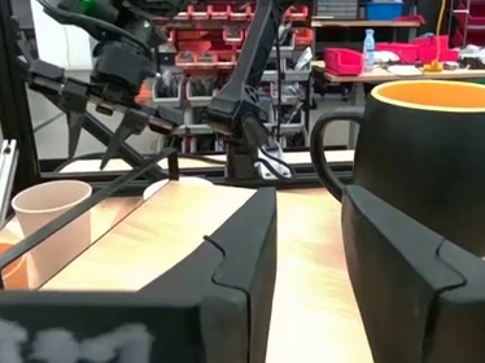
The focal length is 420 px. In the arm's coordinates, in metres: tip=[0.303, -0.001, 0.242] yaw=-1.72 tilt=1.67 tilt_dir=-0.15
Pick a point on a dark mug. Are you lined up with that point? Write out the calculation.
Dark mug: pixel (440, 148)
Where the gripper would land, going straight down: below the picture
Error right in the picture ~ 0.080 m
Error up in the picture ~ 0.114 m
Picture right, in the arm's axes = (cos(yaw), sin(yaw)) = (cos(-1.72), sin(-1.72)) = (-0.149, -0.989)
Picture up, in the arm's axes = (-sin(yaw), cos(yaw)) = (0.989, -0.149)
Move = error right * picture right + error up * picture up = 0.080 * (-0.149, -0.989) + 0.114 * (0.989, -0.149) = (0.101, -0.096) m
New position = tip + move = (0.303, -0.001) + (0.101, -0.096) = (0.404, -0.097) m
Distance to move = sqrt(0.101**2 + (-0.096)**2) = 0.139 m
Lined up (within 0.02 m)? 0.139 >= 0.02, so no
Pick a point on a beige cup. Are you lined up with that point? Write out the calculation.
Beige cup: pixel (48, 199)
Where the gripper would land, going straight down: below the picture
Error right in the picture ~ -0.264 m
Error up in the picture ~ 0.331 m
Picture right, in the arm's axes = (cos(yaw), sin(yaw)) = (cos(-1.72), sin(-1.72)) = (-0.149, -0.989)
Picture up, in the arm's axes = (-sin(yaw), cos(yaw)) = (0.989, -0.149)
Move = error right * picture right + error up * picture up = -0.264 * (-0.149, -0.989) + 0.331 * (0.989, -0.149) = (0.367, 0.212) m
New position = tip + move = (0.303, -0.001) + (0.367, 0.212) = (0.670, 0.211) m
Distance to move = sqrt(0.367**2 + 0.212**2) = 0.424 m
Lined up (within 0.02 m)? 0.424 >= 0.02, so no
